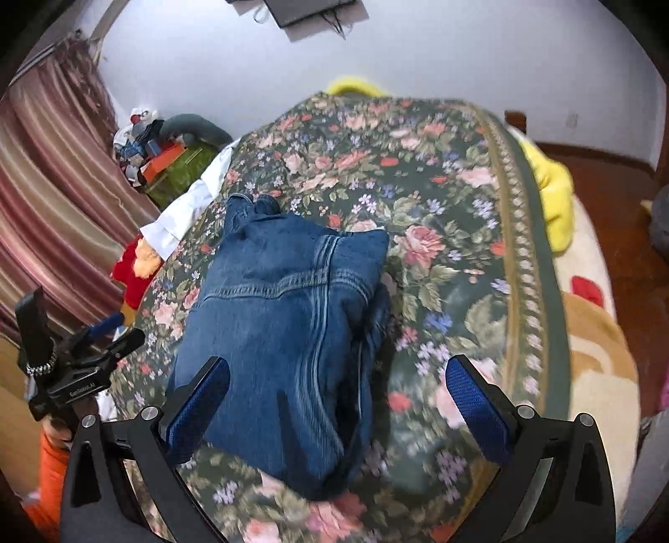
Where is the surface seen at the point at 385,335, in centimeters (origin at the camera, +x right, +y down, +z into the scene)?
(4.6, 5.1, 24.1)

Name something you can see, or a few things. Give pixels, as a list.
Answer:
- orange sleeve (50, 480)

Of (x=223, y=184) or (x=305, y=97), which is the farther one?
(x=305, y=97)

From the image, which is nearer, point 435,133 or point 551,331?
point 551,331

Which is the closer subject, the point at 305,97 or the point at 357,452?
the point at 357,452

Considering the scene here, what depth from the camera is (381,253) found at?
0.22 meters

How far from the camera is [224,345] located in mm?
200

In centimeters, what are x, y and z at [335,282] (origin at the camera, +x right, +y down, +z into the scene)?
(-0.1, 0.0, 19.3)

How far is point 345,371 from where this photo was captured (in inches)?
6.98

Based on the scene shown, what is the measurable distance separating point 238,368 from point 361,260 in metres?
0.13

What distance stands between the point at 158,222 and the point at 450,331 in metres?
0.82

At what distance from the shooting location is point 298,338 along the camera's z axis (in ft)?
0.58

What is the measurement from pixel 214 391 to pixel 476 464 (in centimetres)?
18.4

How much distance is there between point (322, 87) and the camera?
110.6 centimetres

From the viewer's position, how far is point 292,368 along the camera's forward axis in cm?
16.8

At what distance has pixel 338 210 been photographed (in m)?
0.33

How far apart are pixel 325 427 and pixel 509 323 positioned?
16.6 centimetres

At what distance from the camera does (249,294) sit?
0.22m
